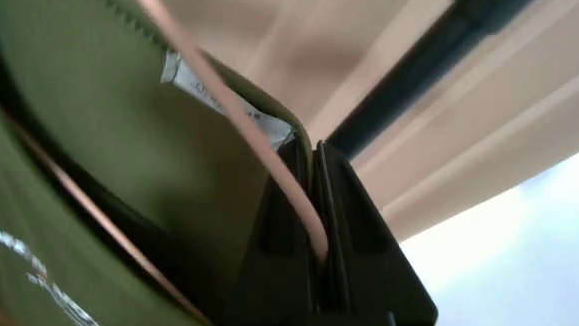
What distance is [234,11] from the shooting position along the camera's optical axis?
1.369 feet

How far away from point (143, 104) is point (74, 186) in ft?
0.21

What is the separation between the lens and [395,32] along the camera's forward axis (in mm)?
464

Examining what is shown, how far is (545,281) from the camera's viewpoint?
0.73 m

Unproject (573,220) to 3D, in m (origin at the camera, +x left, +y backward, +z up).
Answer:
(-0.609, -0.698, -0.123)

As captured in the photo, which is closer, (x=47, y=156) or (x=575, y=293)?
(x=47, y=156)

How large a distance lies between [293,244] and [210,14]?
0.40 meters

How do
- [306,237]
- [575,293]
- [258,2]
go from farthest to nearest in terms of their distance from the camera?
1. [575,293]
2. [258,2]
3. [306,237]

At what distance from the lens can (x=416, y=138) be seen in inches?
27.68

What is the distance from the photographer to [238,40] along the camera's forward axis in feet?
1.48

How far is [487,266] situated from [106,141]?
3.057 feet

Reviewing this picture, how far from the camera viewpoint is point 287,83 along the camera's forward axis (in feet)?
1.73

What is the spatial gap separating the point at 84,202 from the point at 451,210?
93.1 centimetres

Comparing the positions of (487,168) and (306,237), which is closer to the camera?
(306,237)

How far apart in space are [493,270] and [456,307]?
15.1 centimetres

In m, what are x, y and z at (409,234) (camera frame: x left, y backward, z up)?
(-0.376, -1.021, -0.225)

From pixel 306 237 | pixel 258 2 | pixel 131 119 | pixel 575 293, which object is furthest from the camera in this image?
pixel 575 293

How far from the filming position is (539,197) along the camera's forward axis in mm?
744

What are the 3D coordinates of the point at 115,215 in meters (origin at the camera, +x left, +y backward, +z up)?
(0.093, -0.173, -0.028)

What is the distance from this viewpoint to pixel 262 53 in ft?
1.56

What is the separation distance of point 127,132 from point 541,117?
738 mm

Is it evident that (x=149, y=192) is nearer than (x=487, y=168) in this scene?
Yes

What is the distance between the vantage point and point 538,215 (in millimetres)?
745
